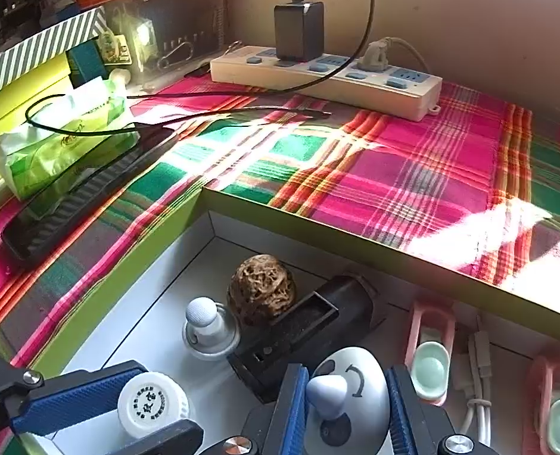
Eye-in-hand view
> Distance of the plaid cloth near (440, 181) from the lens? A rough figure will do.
Depth: 9 inches.
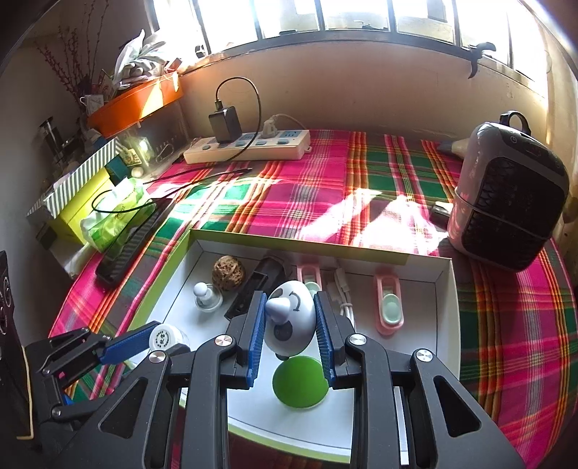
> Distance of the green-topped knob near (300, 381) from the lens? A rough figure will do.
Depth: 4 inches.
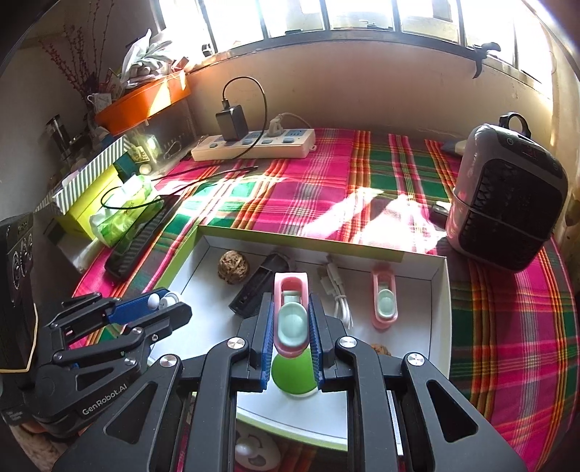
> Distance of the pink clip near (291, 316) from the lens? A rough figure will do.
Depth: 4 inches.
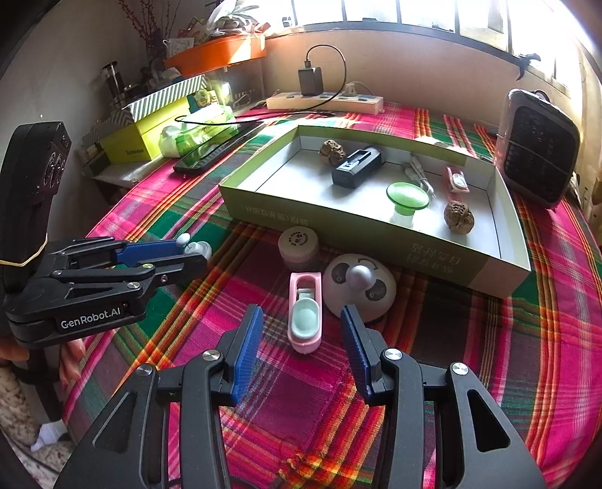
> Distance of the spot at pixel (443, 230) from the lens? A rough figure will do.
Depth: 6 inches.
